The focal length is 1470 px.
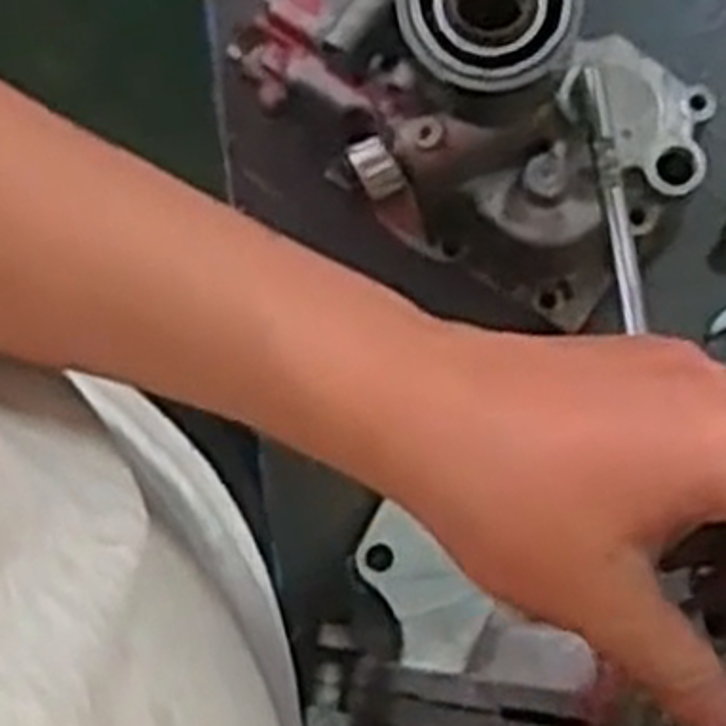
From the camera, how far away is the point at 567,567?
1.207 ft

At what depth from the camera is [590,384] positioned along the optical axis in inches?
14.73

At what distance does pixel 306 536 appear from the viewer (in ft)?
2.356

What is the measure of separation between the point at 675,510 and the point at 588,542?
0.023 metres

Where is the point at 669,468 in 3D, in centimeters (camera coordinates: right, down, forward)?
(7.6, 2.6, 35.8)

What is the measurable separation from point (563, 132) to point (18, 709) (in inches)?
16.98

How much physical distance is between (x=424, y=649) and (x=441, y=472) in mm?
246

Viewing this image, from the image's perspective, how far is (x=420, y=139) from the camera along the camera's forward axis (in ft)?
2.081

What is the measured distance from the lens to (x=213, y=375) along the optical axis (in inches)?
14.75

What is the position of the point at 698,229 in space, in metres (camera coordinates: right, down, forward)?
(0.171, -0.068, 0.733)

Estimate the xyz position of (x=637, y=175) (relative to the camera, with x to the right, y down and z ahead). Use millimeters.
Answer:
(124, -85, 654)

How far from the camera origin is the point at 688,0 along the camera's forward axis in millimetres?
759

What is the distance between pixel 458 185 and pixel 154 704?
390 millimetres

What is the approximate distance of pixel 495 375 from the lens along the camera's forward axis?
1.233 feet

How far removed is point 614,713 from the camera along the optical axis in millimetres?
501

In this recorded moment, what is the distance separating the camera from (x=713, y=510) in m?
0.360
